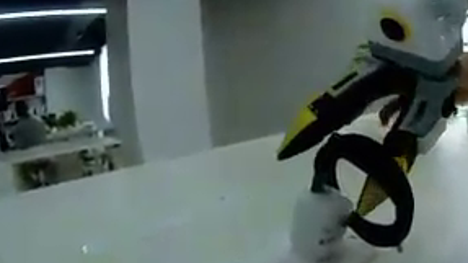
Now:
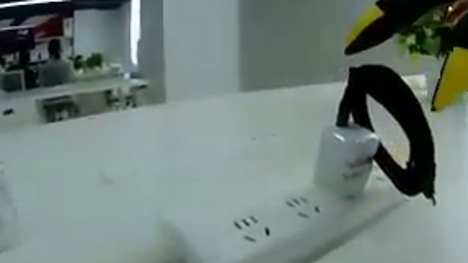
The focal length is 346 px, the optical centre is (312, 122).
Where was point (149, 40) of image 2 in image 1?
[119, 96]
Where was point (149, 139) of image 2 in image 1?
[127, 207]
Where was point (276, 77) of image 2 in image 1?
[247, 125]
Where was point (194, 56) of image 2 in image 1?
[165, 111]
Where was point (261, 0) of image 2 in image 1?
[226, 50]
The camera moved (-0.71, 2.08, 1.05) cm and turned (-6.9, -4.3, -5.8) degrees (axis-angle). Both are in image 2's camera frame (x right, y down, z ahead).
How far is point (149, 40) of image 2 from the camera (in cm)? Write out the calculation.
In image 1: (119, 96)
Lens distortion: too large to triangulate
Depth: about 271.9 cm
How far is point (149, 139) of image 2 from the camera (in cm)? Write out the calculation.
In image 1: (127, 207)
Lens distortion: too large to triangulate
Depth: about 55.0 cm
